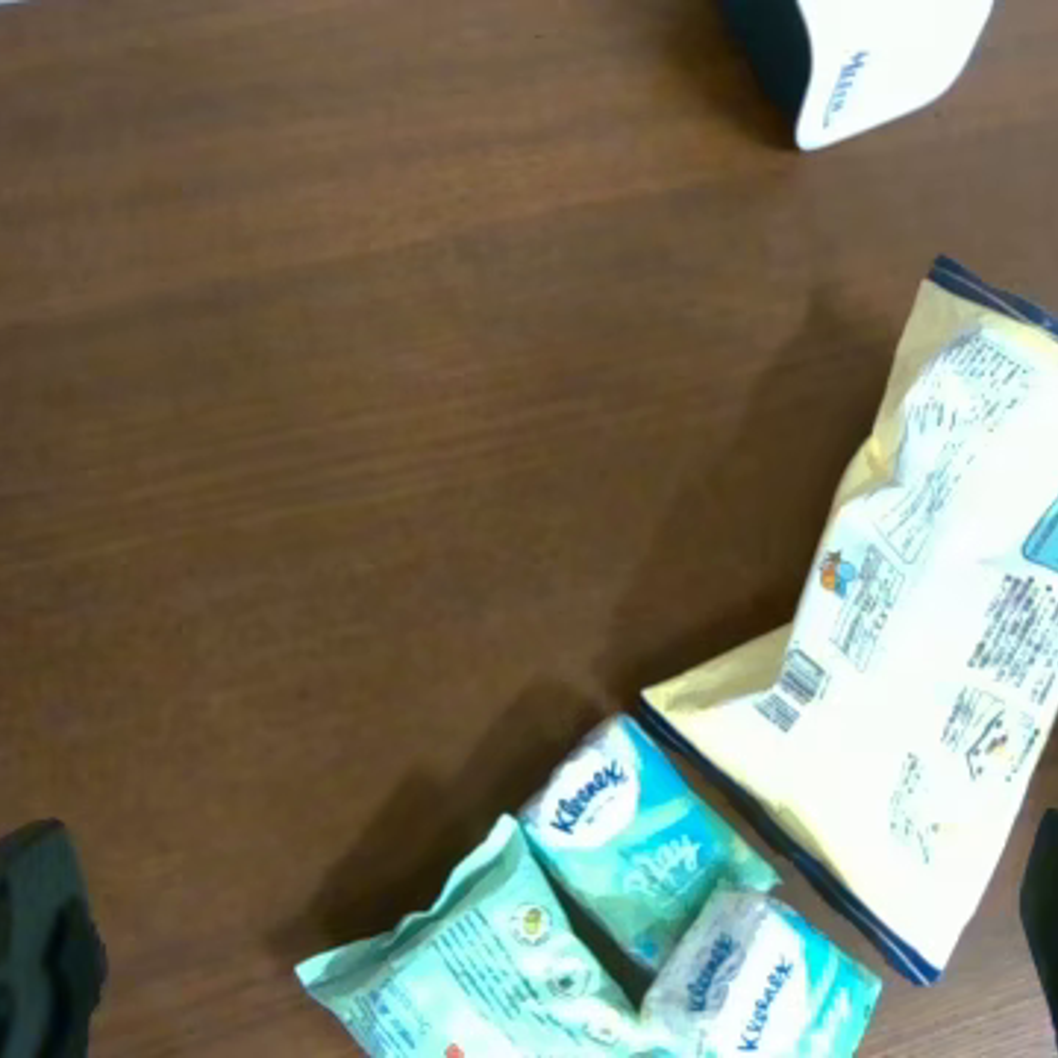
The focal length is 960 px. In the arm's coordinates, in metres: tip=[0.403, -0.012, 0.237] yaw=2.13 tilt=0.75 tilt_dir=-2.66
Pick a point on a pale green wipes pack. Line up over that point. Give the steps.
Pale green wipes pack: at (483, 983)
Going straight down, the gripper lands at: (505, 835)
Error right in the picture ≈ -0.005 m
Error up in the picture ≈ -0.043 m
Picture right, in the arm's axes = (cos(yaw), sin(yaw)) = (cos(2.13), sin(2.13)) = (-0.531, 0.848)
Picture up, in the arm's axes = (-sin(yaw), cos(yaw)) = (-0.848, -0.531)
Move = error right × picture right + error up × picture up = -0.005 × (-0.531, 0.848) + (-0.043) × (-0.848, -0.531) = (0.039, 0.019) m
Goal = tip + move = (0.403, -0.012) + (0.039, 0.019) = (0.442, 0.007) m
Distance to move = √(0.039² + 0.019²) = 0.043 m
Lined up already (within 0.02 m)? 0.043 ≥ 0.02, so no
